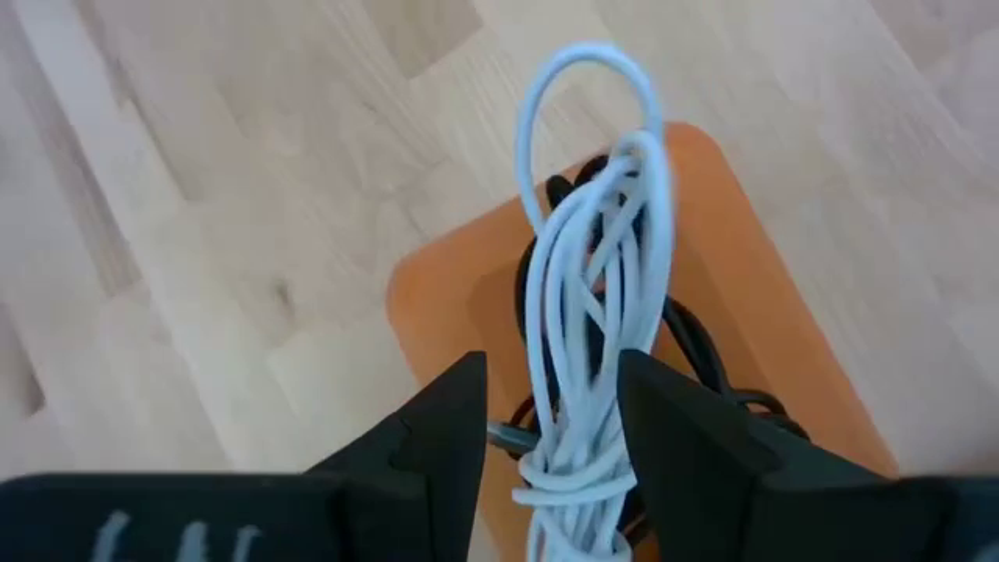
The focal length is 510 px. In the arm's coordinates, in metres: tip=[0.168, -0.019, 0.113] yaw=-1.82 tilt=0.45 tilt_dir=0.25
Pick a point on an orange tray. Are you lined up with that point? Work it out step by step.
Orange tray: pixel (467, 281)
Where the gripper would land: (561, 357)
Gap right in the picture ~ -0.052 m
Gap up in the picture ~ 0.023 m
Picture right, in the arm's axes = (cos(yaw), sin(yaw)) = (cos(-1.82), sin(-1.82)) = (-0.247, -0.969)
Picture up, in the arm's axes = (-sin(yaw), cos(yaw)) = (0.969, -0.247)
Move = gap right * picture right + gap up * picture up = -0.052 * (-0.247, -0.969) + 0.023 * (0.969, -0.247) = (0.035, 0.045) m
New position = tip + move = (0.168, -0.019) + (0.035, 0.045) = (0.203, 0.026) m
Distance to move = sqrt(0.035**2 + 0.045**2) = 0.057 m
Lined up (within 0.02 m)? 0.057 >= 0.02, so no
